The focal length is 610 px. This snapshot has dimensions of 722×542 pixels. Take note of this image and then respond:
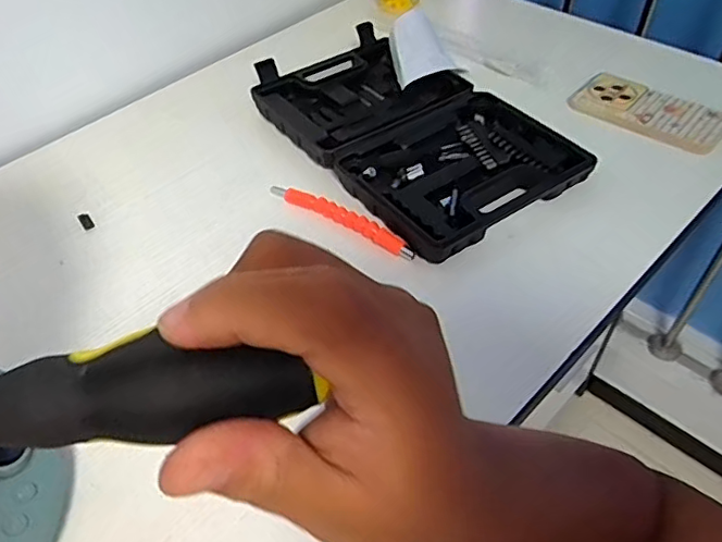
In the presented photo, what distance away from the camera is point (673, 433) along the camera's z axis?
4.269ft

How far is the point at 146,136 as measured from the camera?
69.5cm

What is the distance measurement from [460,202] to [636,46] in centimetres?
45.6

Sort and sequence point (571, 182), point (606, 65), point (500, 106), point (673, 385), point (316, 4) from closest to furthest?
point (571, 182) → point (500, 106) → point (606, 65) → point (673, 385) → point (316, 4)

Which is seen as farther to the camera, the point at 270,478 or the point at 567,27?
the point at 567,27

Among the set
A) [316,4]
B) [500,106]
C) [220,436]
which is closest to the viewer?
[220,436]

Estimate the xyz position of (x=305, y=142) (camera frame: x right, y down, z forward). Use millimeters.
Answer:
(-62, -142, 665)

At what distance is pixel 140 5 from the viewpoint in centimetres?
153.6

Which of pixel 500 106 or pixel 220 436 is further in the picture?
pixel 500 106

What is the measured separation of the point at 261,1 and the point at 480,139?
1.015m

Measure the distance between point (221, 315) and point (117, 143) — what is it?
63.5 cm

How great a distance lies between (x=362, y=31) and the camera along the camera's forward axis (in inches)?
31.03

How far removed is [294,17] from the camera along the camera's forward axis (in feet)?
4.689

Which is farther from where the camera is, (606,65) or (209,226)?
(606,65)

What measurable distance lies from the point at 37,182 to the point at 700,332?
121.7 cm

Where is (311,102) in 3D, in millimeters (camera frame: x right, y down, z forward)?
(-60, -201, 725)

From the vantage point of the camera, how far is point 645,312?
4.298ft

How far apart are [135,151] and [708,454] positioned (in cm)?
123.5

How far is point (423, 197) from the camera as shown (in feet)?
1.947

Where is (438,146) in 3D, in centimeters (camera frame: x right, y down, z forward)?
(8.2, -13.3, 65.3)

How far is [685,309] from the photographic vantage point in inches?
48.28

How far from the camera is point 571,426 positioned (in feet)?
4.549

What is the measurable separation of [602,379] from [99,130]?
1131 mm
